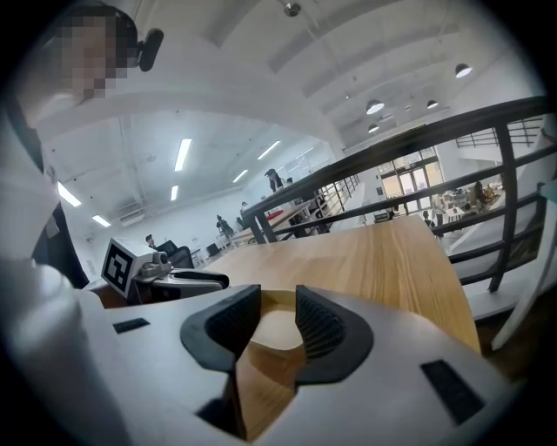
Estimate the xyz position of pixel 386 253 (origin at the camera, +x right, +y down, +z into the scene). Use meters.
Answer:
(0.264, 0.080, 0.255)

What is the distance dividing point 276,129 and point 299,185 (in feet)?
16.809

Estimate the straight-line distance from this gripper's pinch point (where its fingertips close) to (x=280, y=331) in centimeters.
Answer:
17.7

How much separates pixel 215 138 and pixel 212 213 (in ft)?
12.010

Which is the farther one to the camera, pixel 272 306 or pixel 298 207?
pixel 298 207

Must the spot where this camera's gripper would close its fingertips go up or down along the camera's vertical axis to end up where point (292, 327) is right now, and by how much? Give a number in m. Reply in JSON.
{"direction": "down", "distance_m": 0.140}

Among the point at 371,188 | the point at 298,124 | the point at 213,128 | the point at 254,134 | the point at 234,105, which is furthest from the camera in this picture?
the point at 371,188

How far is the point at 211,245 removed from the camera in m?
5.753

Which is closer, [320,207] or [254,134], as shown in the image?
[320,207]

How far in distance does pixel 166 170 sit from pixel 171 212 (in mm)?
2132

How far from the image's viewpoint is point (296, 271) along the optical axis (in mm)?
382

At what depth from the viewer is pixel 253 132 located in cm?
421.1

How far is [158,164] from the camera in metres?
2.979

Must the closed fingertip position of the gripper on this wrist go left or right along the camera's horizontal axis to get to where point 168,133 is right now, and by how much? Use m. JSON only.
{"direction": "left", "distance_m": 2.629}

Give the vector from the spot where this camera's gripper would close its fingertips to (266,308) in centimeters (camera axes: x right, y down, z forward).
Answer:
(-1.5, 14.9, 16.1)

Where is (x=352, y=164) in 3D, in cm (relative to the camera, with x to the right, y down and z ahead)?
(30.3, -22.6, 46.2)

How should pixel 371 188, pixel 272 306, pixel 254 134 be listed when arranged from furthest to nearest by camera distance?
1. pixel 371 188
2. pixel 254 134
3. pixel 272 306

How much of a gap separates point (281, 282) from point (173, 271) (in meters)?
0.275

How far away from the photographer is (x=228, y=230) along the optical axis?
5575 mm

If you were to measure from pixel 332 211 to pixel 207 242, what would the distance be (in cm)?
553.8

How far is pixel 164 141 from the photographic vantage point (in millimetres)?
2419

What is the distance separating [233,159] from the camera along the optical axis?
5.378 metres

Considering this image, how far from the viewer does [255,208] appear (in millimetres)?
929

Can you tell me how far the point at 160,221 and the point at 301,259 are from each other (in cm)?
640.6

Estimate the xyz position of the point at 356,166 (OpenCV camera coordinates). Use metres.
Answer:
(0.320, -0.216, 0.458)

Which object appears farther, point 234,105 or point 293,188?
point 234,105

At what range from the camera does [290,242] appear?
0.650 metres
